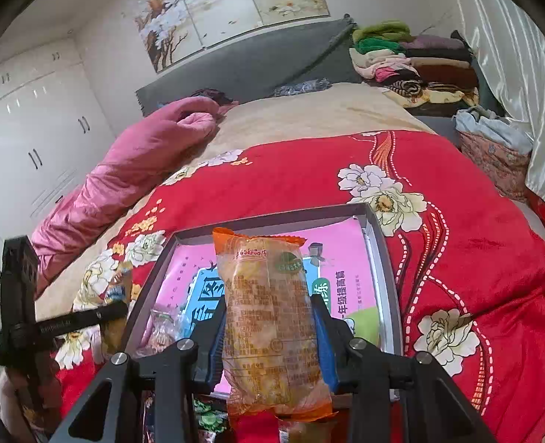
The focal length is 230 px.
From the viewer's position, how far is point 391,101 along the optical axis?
0.795 metres

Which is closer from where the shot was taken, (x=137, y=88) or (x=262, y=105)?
(x=262, y=105)

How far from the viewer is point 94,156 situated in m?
2.026

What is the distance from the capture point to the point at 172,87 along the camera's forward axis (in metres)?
1.790

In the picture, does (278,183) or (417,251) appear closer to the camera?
(417,251)

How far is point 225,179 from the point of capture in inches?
20.27

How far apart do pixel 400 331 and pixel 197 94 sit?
2.048m

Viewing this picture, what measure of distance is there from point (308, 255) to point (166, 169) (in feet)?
2.409

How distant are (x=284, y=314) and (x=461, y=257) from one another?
0.213 metres

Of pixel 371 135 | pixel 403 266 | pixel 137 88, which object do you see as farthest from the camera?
pixel 137 88

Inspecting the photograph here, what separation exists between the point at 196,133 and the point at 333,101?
2.175ft

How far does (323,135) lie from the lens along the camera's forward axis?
60.5 centimetres

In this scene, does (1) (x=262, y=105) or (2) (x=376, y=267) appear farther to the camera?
(1) (x=262, y=105)

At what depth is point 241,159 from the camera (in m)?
0.592

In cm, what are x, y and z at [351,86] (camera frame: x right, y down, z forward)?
(53.6, -94.1, 130.2)

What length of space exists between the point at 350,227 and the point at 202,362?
0.799ft

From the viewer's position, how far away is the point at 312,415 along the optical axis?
0.072m

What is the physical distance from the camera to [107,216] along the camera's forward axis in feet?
2.009

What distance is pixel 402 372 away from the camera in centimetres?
5.7

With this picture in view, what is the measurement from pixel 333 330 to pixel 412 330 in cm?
13.4

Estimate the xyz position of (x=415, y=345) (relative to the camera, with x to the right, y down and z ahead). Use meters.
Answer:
(0.129, 0.107, 0.151)

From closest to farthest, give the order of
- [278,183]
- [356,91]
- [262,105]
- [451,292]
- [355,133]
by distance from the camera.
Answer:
[451,292], [278,183], [355,133], [356,91], [262,105]

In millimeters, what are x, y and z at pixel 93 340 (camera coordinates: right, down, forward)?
(-266, 168, 223)
